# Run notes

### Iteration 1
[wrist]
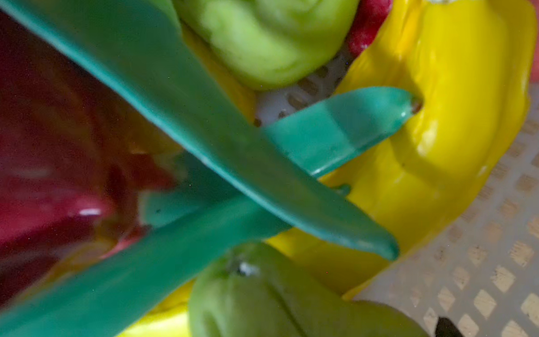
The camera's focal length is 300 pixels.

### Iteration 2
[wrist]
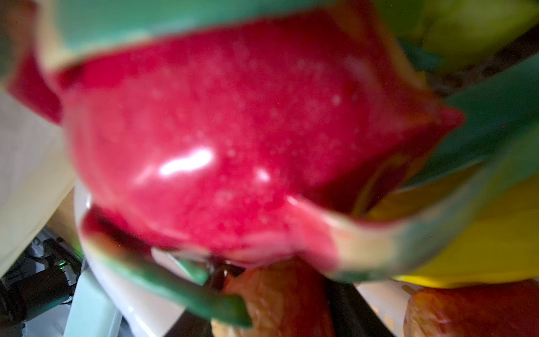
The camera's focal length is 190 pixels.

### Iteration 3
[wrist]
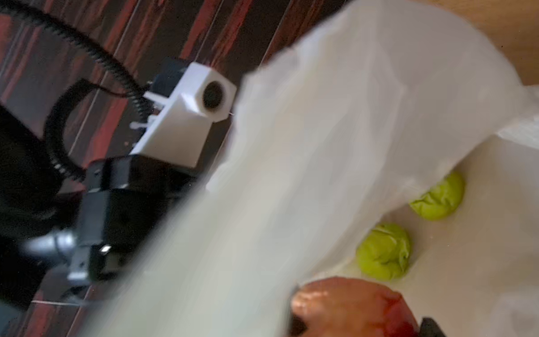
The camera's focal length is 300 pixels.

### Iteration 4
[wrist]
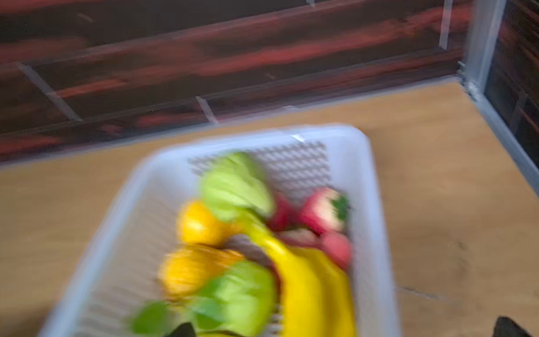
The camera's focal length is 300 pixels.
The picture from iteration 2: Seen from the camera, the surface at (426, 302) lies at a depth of 0.10 meters.
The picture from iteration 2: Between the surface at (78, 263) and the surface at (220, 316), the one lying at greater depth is the surface at (78, 263).
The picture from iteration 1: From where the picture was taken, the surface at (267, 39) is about 0.09 meters away.
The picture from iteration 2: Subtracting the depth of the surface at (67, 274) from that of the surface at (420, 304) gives -0.22 meters.
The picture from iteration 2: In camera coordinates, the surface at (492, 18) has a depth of 0.06 meters.
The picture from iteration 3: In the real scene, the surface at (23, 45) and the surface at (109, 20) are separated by 0.12 meters, point to point.
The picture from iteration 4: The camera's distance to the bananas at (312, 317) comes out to 0.24 meters.
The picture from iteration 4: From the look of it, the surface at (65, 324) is 0.28 meters from the camera.
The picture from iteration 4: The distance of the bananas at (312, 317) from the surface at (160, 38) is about 0.45 meters.
